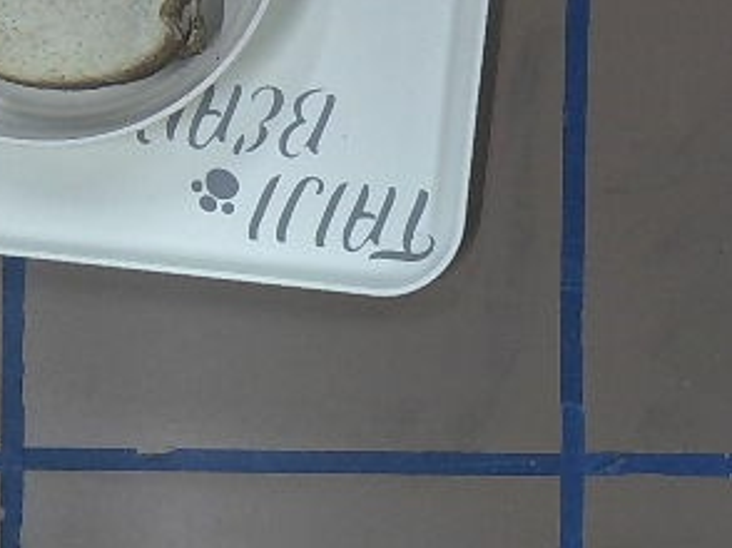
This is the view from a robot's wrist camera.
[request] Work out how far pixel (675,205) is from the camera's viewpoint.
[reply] Along the camera's viewing axis, pixel (675,205) is 49.6 cm out.
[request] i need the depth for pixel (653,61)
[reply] Along the camera's viewing axis, pixel (653,61) is 49.7 cm out.
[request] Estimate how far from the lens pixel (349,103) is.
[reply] Pixel (349,103) has a depth from the camera of 50.6 cm.
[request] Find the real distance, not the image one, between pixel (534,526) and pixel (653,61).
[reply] Between pixel (534,526) and pixel (653,61), the distance is 20.9 cm.
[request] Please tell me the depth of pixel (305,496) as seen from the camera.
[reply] The estimated depth of pixel (305,496) from the camera is 50.6 cm.
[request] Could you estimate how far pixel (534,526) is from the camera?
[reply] Pixel (534,526) has a depth from the camera of 49.9 cm.
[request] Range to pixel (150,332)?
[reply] From the lens, pixel (150,332) is about 51.2 cm away.
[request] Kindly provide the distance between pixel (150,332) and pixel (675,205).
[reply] A straight line from pixel (150,332) to pixel (675,205) would be 23.5 cm long.
